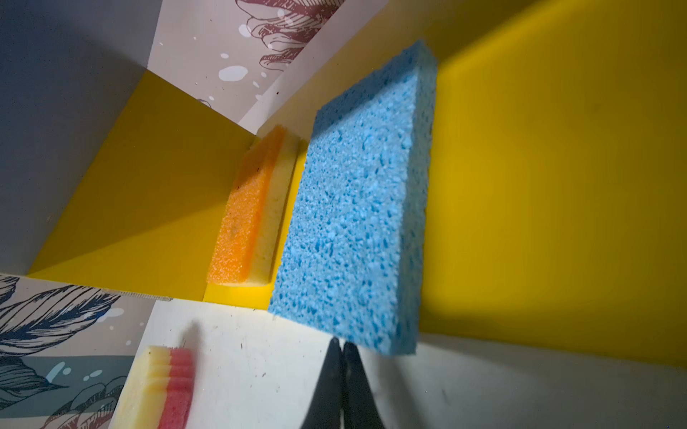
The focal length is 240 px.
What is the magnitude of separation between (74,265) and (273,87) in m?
0.308

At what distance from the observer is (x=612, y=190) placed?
0.059m

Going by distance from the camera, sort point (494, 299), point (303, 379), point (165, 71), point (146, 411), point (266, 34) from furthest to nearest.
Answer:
1. point (165, 71)
2. point (266, 34)
3. point (146, 411)
4. point (303, 379)
5. point (494, 299)

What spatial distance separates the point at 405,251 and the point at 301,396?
0.097m

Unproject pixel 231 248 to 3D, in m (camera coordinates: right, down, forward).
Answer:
(-0.080, 0.025, 0.174)

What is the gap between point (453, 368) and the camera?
0.080 meters

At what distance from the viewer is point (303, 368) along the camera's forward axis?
13.0 centimetres

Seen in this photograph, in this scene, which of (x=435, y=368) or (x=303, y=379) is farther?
(x=303, y=379)

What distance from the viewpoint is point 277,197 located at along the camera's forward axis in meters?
0.174

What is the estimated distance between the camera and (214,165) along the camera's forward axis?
10.88 inches

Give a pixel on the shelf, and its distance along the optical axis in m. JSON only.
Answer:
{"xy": [557, 186], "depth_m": 0.067}

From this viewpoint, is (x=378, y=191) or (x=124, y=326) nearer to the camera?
(x=378, y=191)

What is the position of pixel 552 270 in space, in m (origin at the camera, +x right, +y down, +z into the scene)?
(0.054, 0.014, 0.062)

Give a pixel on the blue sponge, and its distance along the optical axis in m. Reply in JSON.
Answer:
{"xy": [357, 207], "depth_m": 0.099}

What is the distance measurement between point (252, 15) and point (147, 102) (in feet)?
0.679

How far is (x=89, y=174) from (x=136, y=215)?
4.4cm

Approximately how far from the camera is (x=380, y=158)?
100mm

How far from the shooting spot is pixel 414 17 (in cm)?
14.5

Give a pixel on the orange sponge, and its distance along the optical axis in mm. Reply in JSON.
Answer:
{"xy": [242, 222], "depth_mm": 176}

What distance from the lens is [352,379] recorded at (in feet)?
0.233
